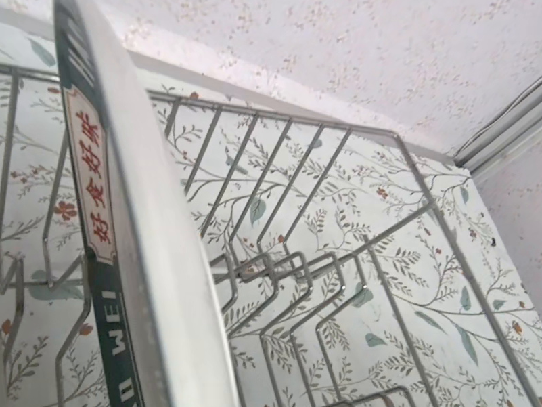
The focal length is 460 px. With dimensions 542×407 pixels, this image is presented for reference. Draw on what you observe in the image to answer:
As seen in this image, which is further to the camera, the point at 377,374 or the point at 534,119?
the point at 534,119

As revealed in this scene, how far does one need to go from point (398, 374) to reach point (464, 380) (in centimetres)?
8.4

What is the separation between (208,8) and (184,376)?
43.1 cm

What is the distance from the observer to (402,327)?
0.409 m

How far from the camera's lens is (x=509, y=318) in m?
0.513

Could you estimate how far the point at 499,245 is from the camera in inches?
23.25

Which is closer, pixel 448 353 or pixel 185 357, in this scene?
pixel 185 357

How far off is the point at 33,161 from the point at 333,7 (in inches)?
12.85

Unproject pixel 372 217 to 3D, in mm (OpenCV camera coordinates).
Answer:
(104, 15, 480)

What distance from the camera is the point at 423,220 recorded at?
1.744 ft

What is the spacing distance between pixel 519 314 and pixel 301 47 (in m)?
0.373

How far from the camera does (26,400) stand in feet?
0.733

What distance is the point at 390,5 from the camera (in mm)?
492

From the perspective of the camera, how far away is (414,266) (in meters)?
0.473

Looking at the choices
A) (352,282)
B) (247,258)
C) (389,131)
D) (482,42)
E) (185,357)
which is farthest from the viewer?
(389,131)

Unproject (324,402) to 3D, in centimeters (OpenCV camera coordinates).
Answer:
(3.8, 13.6, 32.3)

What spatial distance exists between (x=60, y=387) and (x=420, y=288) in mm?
346

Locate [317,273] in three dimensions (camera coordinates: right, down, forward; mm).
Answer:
(38, 58, 389)

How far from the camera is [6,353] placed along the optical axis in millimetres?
229

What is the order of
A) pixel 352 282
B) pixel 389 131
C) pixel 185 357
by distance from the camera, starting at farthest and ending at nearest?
pixel 389 131
pixel 352 282
pixel 185 357

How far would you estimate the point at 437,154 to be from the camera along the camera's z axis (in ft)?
2.264

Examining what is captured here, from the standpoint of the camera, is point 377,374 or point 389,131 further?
point 389,131
